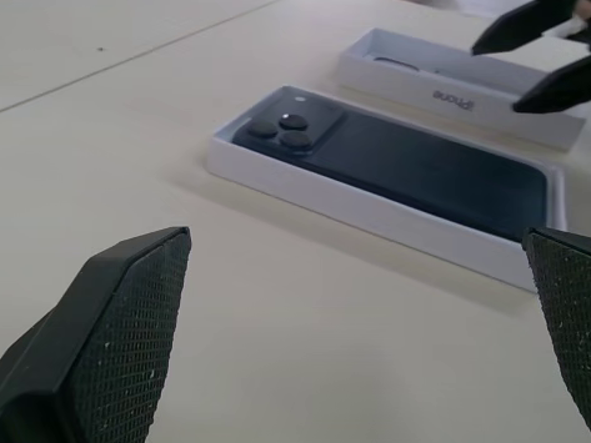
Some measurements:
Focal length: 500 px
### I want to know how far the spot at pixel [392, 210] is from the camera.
approximately 21.2 cm

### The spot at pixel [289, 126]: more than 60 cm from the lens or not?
no

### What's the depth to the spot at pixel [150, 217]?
approximately 21.9 cm

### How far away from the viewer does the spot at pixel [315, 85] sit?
approximately 38.2 cm

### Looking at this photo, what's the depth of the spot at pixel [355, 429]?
approximately 14.5 cm

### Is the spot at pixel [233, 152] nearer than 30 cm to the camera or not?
yes

